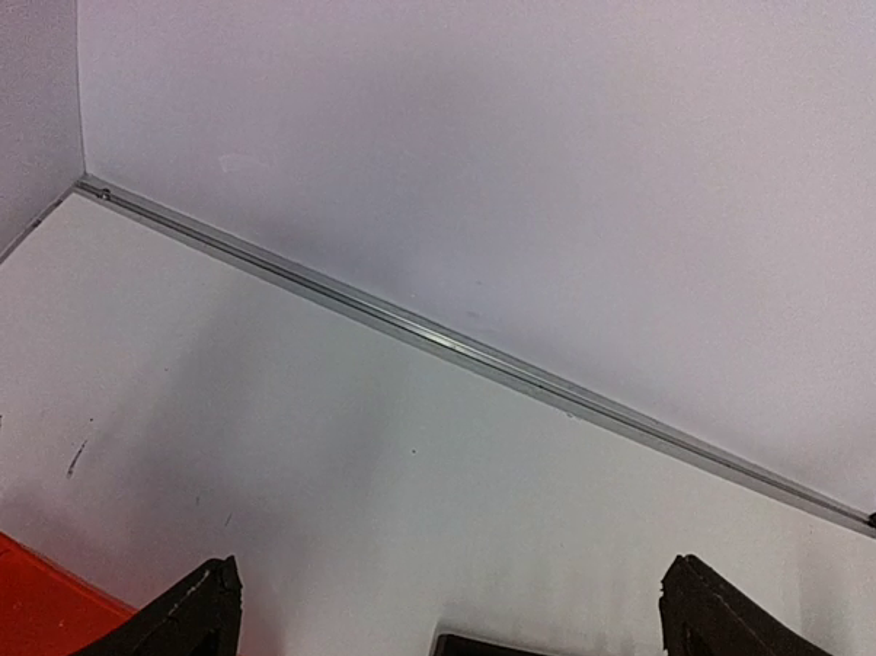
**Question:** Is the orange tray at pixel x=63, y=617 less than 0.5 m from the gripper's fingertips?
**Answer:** yes

